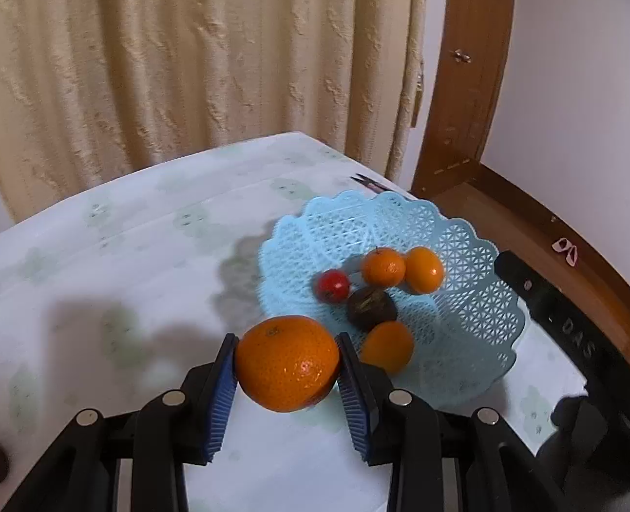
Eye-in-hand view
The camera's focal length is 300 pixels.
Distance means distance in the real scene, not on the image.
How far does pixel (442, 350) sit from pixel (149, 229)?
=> Approximately 12.9 inches.
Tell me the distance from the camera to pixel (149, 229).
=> Maybe 12.2 inches.
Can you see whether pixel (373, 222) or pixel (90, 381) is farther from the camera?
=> Probably pixel (373, 222).
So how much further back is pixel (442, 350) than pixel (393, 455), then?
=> Around 6.4 inches, I think.
